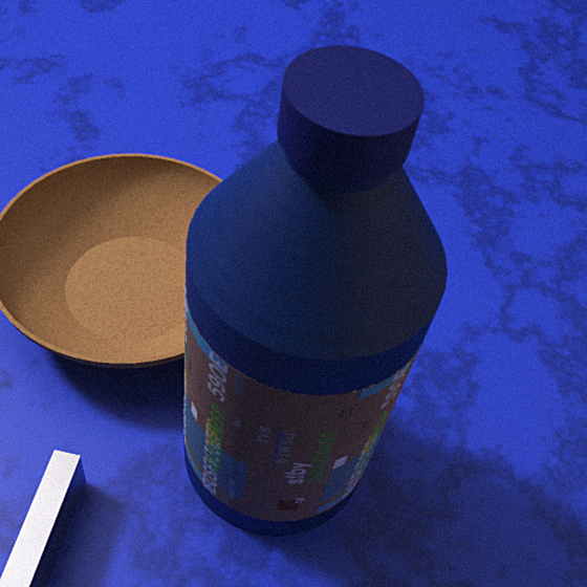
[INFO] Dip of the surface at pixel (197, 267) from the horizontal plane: 57 degrees
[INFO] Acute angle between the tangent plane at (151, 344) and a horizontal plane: 31 degrees
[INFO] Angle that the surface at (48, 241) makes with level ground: 37 degrees
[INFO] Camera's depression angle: 52 degrees
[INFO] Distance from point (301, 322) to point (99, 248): 19 centimetres
